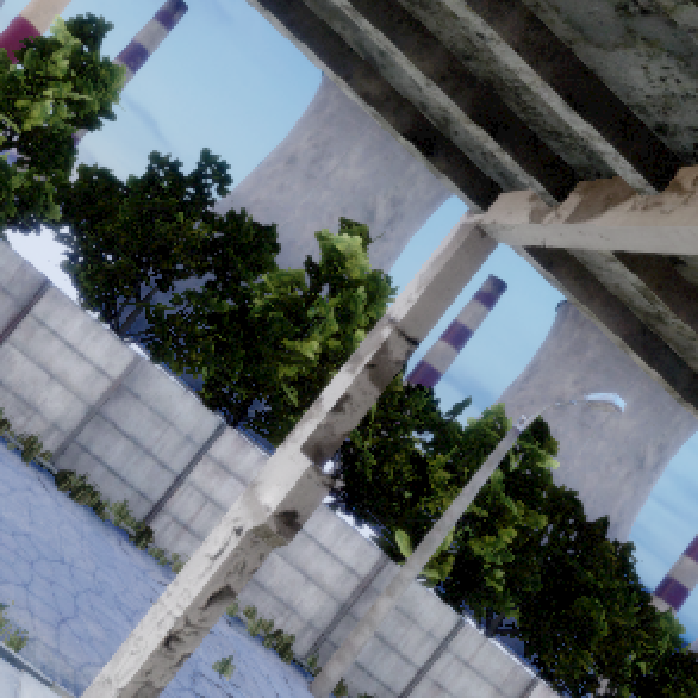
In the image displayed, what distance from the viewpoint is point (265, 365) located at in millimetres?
22630

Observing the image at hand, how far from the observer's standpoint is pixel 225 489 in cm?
2116

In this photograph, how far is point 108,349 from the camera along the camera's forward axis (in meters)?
19.1

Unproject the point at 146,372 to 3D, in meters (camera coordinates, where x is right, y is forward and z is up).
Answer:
(-5.41, 19.81, -0.59)

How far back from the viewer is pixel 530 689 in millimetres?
25400

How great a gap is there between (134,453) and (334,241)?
9.61 m

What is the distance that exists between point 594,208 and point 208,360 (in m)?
17.4

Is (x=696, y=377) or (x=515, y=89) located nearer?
(x=515, y=89)

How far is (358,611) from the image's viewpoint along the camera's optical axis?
2311 cm

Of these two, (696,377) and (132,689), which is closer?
(132,689)

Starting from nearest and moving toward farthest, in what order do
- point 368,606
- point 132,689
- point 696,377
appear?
point 132,689 < point 696,377 < point 368,606

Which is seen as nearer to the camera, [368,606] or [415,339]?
[415,339]

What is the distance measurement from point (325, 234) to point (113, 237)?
7.52m

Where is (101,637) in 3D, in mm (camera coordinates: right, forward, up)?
(-4402, 13543, -4953)

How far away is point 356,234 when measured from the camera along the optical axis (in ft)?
83.4

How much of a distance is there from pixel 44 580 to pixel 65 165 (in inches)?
516

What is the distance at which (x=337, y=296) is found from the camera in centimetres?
2490

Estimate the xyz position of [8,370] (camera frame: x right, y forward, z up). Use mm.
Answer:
(-8679, 18374, -567)

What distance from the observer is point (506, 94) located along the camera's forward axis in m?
6.19

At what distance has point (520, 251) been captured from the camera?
25.9ft

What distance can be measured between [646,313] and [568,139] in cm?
254

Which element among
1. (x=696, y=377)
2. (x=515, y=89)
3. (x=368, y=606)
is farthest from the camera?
(x=368, y=606)

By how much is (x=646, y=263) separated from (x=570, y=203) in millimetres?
938
